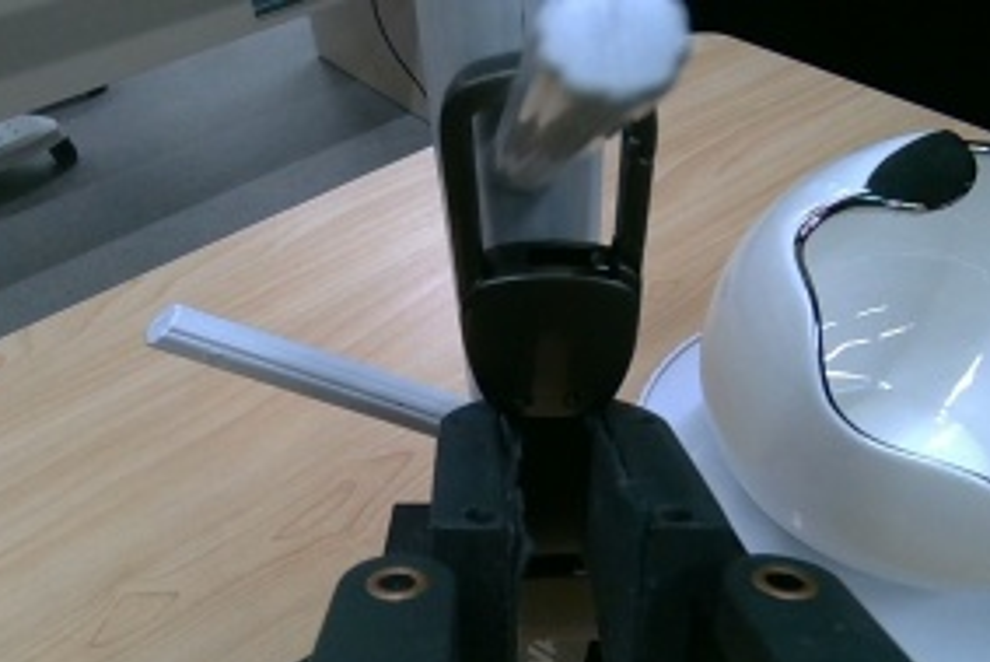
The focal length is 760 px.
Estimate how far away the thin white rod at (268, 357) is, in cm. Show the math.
True span ≈ 4.3 cm
Edge pixels: (155, 321), (445, 414)
Span in pixels = √((445 − 155)² + (414 − 321)²) = 305 px
Depth = focal length × true span ÷ span in pixels = 760 × 4.3 ÷ 305 = 10.7 cm
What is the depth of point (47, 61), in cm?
113.8
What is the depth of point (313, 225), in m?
0.41
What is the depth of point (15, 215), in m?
1.57
